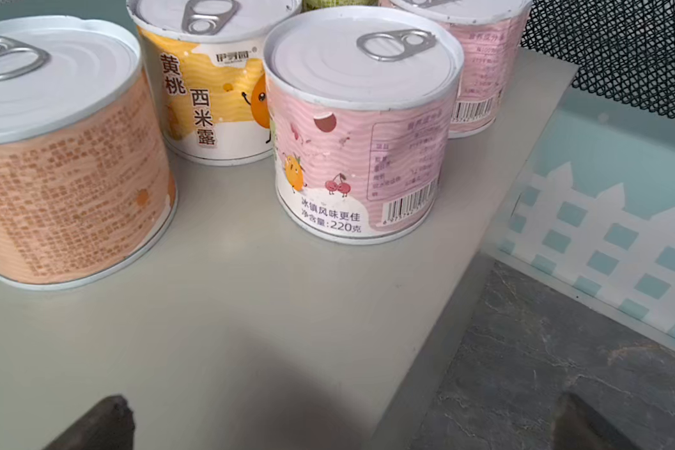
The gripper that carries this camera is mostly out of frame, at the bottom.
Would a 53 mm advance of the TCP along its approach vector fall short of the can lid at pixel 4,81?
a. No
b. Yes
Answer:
b
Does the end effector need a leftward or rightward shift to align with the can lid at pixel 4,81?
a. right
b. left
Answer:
b
